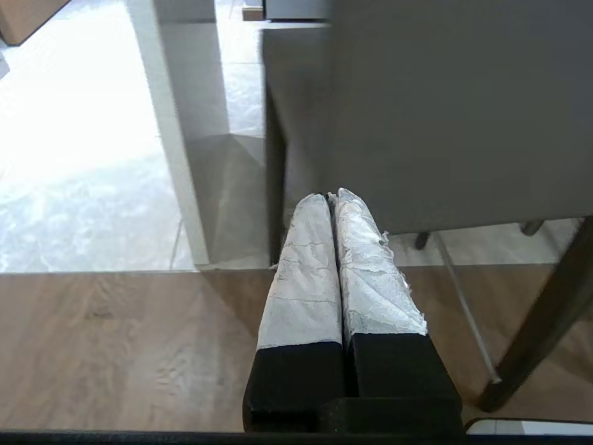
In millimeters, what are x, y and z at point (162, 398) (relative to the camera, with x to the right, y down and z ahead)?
(-261, 344, 776)

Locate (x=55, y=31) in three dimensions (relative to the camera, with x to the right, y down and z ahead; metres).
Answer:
(-1.176, -0.933, 1.954)

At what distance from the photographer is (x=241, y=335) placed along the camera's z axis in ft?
2.800

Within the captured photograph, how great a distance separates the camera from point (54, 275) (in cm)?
95.6

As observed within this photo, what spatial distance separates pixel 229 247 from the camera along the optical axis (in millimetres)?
1017

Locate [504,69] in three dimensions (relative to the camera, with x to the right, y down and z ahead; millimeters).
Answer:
(136, -100, 261)

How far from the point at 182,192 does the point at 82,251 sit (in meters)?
0.387

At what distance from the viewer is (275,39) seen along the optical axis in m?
0.574

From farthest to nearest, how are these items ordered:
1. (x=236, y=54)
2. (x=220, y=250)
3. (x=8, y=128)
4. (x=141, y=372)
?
(x=236, y=54)
(x=8, y=128)
(x=220, y=250)
(x=141, y=372)

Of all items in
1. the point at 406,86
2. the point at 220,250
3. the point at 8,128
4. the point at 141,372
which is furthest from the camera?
the point at 8,128

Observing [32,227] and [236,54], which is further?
[236,54]

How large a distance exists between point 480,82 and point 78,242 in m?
1.031

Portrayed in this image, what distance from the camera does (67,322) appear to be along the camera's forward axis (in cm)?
87.4

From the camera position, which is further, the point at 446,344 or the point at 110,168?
the point at 110,168

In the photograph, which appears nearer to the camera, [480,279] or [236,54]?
[480,279]

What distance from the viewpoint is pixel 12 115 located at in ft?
4.744

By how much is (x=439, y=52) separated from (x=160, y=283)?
84.2 centimetres

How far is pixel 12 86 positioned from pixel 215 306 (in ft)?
4.571

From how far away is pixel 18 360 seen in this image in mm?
821

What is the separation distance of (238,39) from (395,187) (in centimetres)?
187.1

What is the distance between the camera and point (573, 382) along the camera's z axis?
0.800 m

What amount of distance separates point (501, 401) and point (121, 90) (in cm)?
158.8

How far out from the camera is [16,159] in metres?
1.266
